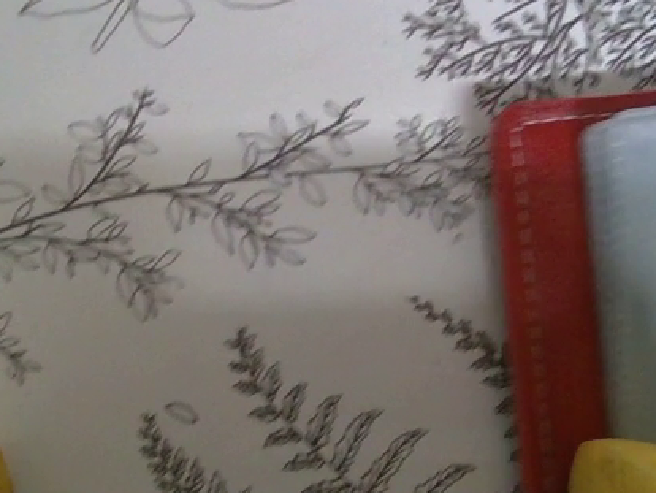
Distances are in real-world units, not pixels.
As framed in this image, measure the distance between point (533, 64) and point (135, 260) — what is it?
7.1cm

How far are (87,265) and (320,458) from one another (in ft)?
0.157

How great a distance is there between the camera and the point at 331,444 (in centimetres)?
9.9

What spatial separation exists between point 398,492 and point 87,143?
0.244 ft

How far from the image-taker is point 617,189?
9.2 cm

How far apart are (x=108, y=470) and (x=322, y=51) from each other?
74 millimetres

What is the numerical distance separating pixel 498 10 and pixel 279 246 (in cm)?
5.2

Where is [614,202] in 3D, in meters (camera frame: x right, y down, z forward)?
(0.042, -0.007, 0.092)

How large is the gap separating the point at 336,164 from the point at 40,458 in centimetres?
6.6

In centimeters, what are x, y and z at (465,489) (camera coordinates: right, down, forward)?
(2.2, 3.9, 10.1)

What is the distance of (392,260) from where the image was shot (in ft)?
0.325

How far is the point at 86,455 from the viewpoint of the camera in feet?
0.314

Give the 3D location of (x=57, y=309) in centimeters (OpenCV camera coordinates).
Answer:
(-4.2, 1.0, 9.5)

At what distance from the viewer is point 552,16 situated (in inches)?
3.95

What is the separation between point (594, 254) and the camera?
0.308 ft

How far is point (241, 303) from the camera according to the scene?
0.319ft

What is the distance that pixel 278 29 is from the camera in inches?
3.80

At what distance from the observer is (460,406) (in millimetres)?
101
